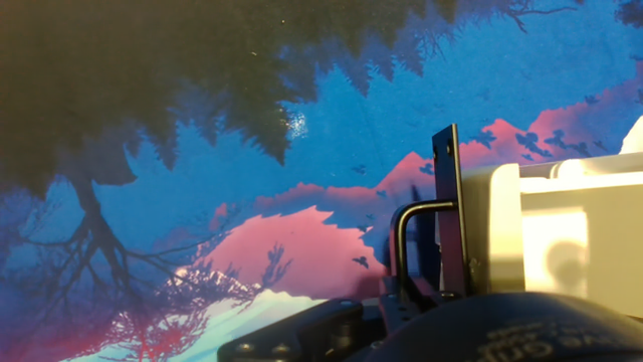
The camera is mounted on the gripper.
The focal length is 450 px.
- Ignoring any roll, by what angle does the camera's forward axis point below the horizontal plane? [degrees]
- approx. 89 deg
